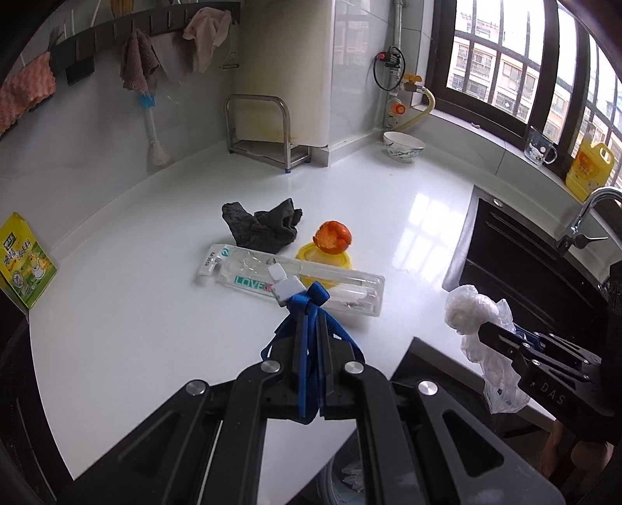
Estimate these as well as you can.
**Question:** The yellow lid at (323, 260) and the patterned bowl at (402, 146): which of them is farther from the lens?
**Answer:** patterned bowl

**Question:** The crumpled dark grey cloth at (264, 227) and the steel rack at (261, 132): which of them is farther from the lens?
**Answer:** steel rack

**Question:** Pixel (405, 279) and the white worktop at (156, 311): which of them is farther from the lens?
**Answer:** pixel (405, 279)

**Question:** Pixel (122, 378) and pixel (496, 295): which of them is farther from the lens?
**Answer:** pixel (496, 295)

